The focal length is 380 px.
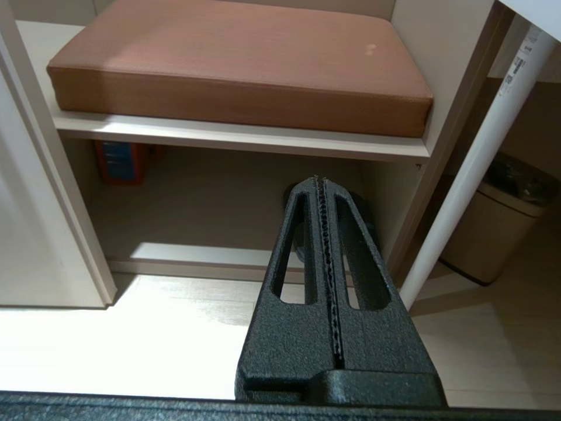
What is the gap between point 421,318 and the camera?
0.919 m

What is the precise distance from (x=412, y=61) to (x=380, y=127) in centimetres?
17.7

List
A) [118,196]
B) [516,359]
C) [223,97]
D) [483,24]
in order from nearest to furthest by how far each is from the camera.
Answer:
[483,24]
[223,97]
[516,359]
[118,196]

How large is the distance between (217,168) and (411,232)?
61.1 cm

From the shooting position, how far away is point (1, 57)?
49.4 cm

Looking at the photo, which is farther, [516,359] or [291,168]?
[291,168]

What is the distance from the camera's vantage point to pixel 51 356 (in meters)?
0.788

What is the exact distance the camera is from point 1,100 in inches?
20.74

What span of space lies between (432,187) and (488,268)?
1.273 ft

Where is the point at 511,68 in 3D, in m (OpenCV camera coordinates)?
(0.310, -0.191, 0.503)

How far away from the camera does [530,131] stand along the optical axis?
49.19 inches

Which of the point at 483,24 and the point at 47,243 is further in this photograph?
the point at 47,243

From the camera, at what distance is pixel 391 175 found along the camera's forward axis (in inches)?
34.74

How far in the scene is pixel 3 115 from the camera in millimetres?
544

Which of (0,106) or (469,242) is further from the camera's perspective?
(469,242)

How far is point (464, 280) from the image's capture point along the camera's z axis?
1.006 m

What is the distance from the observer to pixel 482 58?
55.4 cm

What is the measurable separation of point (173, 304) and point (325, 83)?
1.978ft

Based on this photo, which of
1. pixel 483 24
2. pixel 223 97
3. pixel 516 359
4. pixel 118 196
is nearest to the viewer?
pixel 483 24

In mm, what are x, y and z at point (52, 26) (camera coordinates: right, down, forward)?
(-582, -470, 959)

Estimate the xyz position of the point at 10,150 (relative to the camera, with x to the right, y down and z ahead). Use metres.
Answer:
(-0.420, -0.093, 0.585)

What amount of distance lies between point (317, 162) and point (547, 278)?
2.390 ft

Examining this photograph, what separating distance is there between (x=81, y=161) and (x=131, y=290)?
34.7cm
